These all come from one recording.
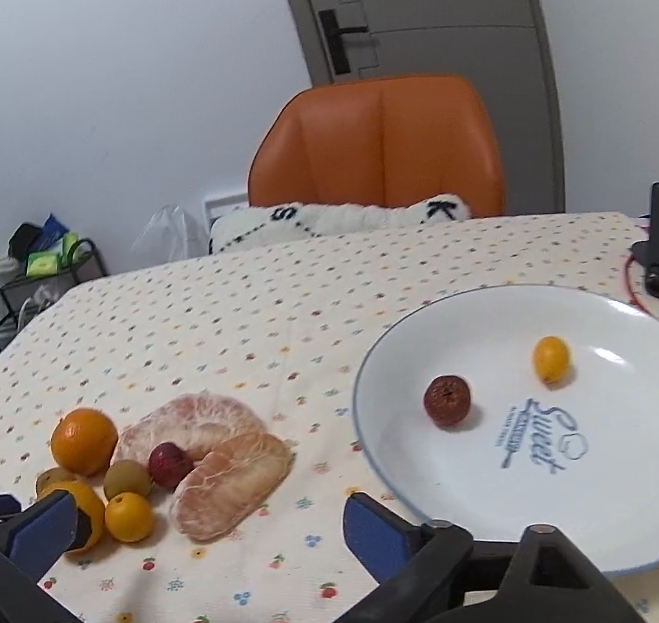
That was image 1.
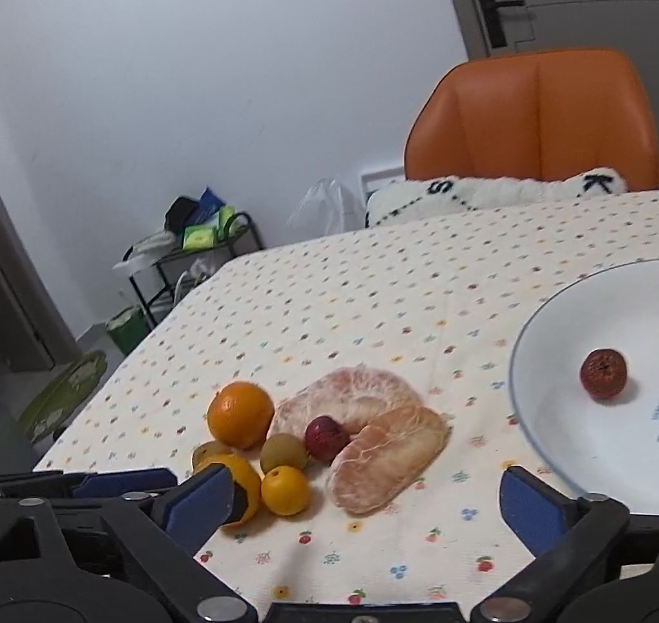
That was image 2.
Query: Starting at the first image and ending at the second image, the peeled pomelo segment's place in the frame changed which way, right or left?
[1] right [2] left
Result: 1
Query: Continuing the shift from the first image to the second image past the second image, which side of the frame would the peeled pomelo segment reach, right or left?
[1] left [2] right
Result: 2
